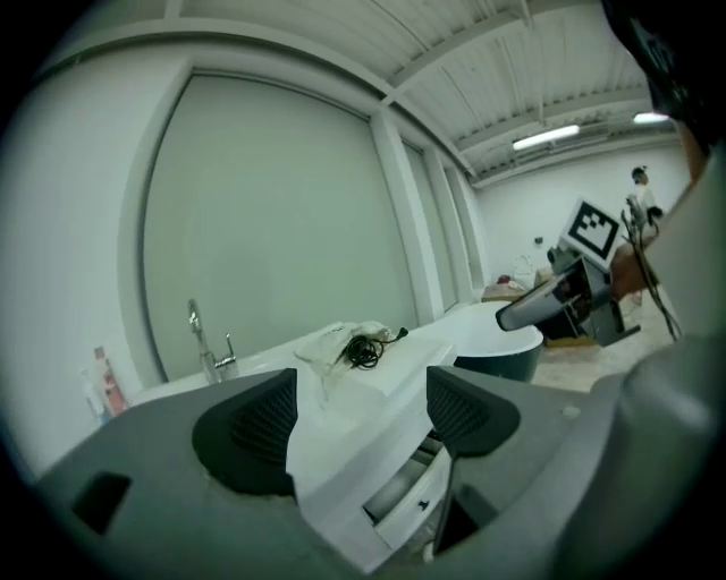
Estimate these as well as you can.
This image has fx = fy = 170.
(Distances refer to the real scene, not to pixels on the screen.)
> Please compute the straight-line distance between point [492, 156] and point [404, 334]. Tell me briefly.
Roughly 164.9 inches in a straight line.
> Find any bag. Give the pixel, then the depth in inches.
[336, 343], 17.1 inches
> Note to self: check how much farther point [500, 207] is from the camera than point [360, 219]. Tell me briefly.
Approximately 72.7 inches.
